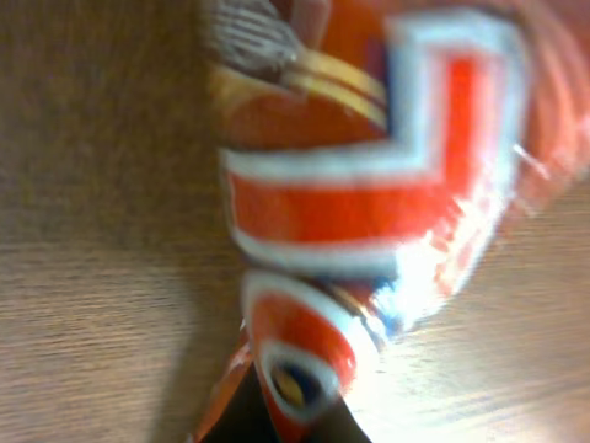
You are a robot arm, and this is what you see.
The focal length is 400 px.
Query: Give me the direct distance from the point at column 386, row 46 to the point at column 273, row 277.
A. 12.0cm
B. 5.7cm
Result: B
Query: camera to the point at column 357, row 59 distance pls
A. 4.8cm
B. 1.6cm
C. 2.8cm
D. 8.5cm
Result: D
Query: I'd like the distance from the camera to the point at column 273, row 277.
A. 20.4cm
B. 9.5cm
Result: B
Query: Let me know the depth of the point at column 554, row 161.
A. 12.9cm
B. 7.0cm
C. 23.7cm
D. 43.8cm
Result: A
Query: Is the point at column 219, row 352 out past 20cm from the camera?
A. Yes
B. No
Result: B
Query: Distance of the point at column 373, row 110 from the lens?
A. 8.8cm
B. 5.6cm
C. 3.6cm
Result: A
